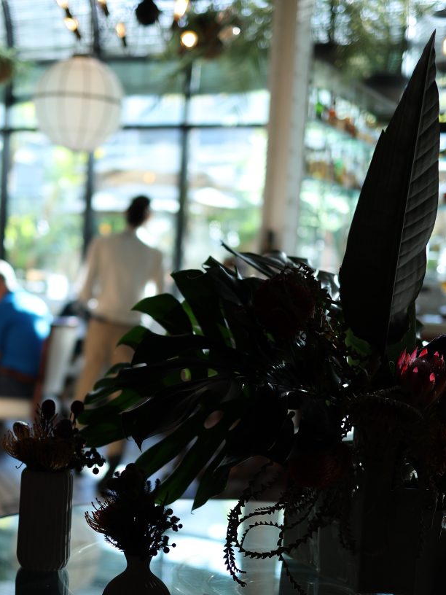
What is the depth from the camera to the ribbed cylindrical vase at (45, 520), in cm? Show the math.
Edge pixels: (47, 471), (41, 572)
Physical span across the view ≈ 16.3 cm
Apparent span = √((47 − 41)² + (572 − 471)²) = 101 px
Focal length ≈ 930 px
Depth = focal length × physical span ÷ apparent span = 930 × 16.3 ÷ 101 = 150.1 cm
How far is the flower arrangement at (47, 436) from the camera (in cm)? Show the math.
Edge pixels: (5, 450), (97, 450)
Physical span across the view ≈ 14.9 cm
Apparent span = 97 − 5 = 92 px
Depth = focal length × physical span ÷ apparent span = 930 × 14.9 ÷ 92 = 150.6 cm
